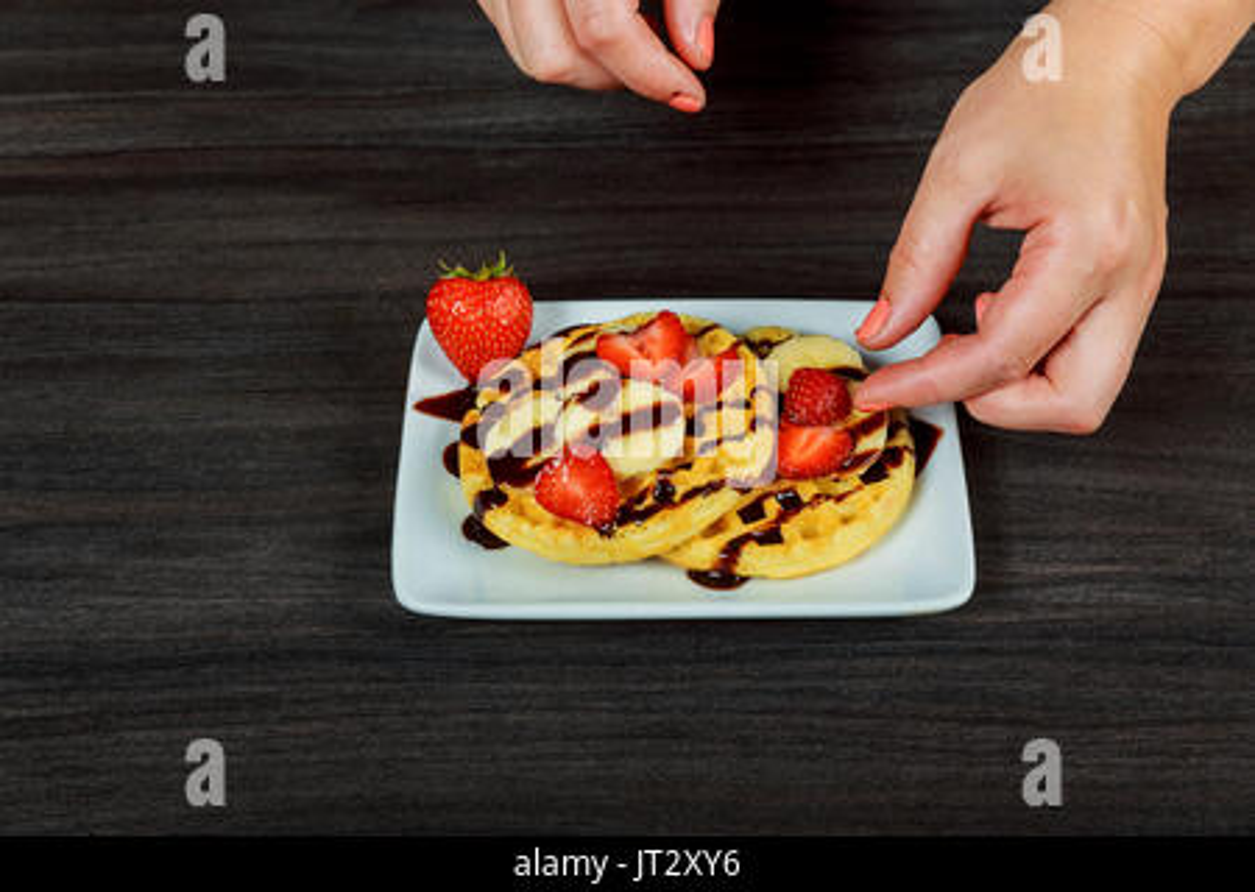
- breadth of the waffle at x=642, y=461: 4.0 inches
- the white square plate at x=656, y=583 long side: 7.1 inches
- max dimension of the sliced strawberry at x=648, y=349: 1.2 inches
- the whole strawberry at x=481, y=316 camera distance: 23.6 inches
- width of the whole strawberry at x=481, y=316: 1.4 inches
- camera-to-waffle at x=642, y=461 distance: 22.4 inches
